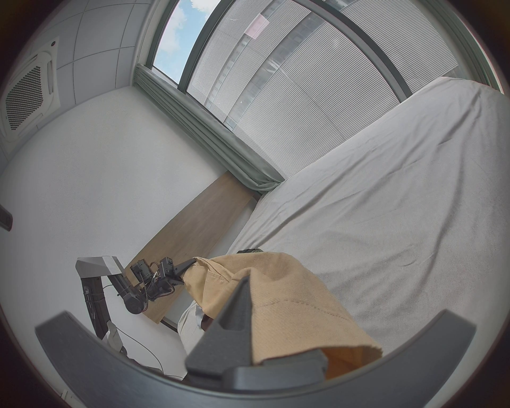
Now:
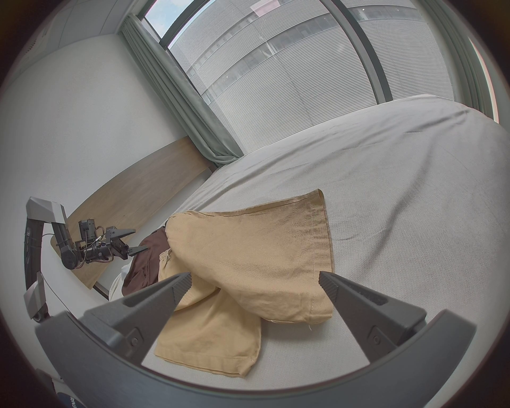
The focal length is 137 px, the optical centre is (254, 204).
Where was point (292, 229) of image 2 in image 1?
[366, 261]
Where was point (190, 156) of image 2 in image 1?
[235, 189]
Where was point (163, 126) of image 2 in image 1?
[204, 165]
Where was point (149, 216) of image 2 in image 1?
[209, 251]
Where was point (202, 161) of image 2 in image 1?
[246, 191]
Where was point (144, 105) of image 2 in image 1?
[182, 149]
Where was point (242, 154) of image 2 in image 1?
[283, 179]
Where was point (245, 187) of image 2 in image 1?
[305, 220]
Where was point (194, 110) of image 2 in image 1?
[230, 147]
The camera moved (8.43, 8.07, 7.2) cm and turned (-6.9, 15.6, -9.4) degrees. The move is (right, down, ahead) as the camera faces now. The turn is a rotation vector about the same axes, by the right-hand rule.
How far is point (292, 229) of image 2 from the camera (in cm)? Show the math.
Match in image 1: (366, 261)
Lens distortion: too large to triangulate
Depth: about 23.2 cm
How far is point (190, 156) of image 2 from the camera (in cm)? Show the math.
Match in image 1: (235, 189)
Lens distortion: too large to triangulate
Depth: about 119.4 cm
